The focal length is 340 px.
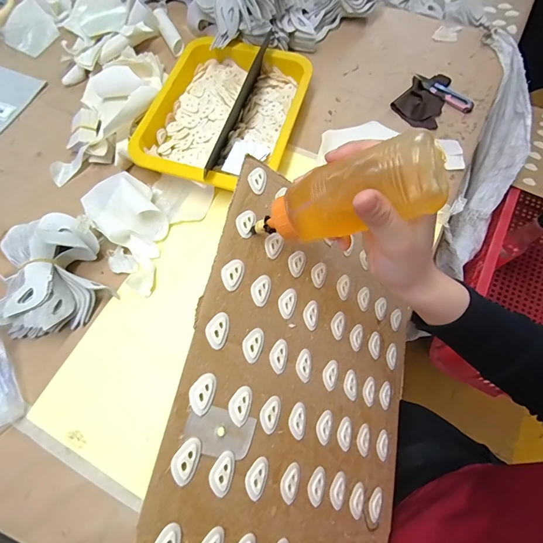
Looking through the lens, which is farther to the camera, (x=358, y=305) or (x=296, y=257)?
(x=358, y=305)

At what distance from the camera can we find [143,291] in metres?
0.40

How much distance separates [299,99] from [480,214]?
450 millimetres

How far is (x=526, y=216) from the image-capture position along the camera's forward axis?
34.08 inches

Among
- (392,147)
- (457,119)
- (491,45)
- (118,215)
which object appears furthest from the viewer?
(491,45)

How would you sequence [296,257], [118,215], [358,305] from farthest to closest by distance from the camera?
[118,215], [358,305], [296,257]

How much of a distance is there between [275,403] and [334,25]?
0.62 meters

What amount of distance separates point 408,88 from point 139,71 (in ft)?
1.30

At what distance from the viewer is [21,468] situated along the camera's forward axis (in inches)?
13.22

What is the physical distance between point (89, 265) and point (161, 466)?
0.29m

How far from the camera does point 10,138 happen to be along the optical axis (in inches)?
19.53

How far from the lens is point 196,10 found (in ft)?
1.66

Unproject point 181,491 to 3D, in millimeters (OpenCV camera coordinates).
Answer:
(-55, 135, 208)

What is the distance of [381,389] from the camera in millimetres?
336

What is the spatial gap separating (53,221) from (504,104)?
732 millimetres

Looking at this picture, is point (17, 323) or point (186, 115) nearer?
point (17, 323)

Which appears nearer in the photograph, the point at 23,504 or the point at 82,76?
the point at 23,504

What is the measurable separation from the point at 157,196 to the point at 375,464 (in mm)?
398

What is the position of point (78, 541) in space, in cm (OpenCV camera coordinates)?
(-17.7, 24.8, 31.0)

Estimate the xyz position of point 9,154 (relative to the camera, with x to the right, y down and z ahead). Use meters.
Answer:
(-0.374, -0.167, 0.483)

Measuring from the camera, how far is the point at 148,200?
16.69 inches

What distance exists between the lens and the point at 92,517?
0.32 metres

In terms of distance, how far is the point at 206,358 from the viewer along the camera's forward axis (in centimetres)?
23.7
